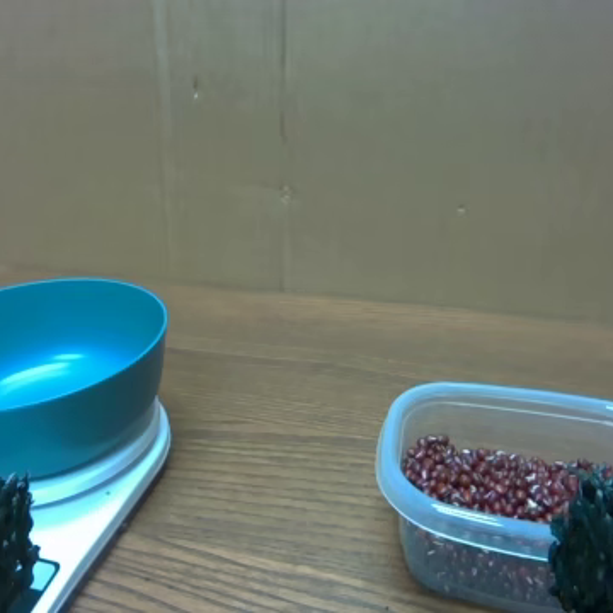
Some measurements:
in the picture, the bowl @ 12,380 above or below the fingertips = above
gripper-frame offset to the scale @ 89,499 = 125 mm left, 166 mm down and 172 mm forward
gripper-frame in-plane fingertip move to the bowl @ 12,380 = 209 mm left and 142 mm down
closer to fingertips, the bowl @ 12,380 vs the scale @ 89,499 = the scale
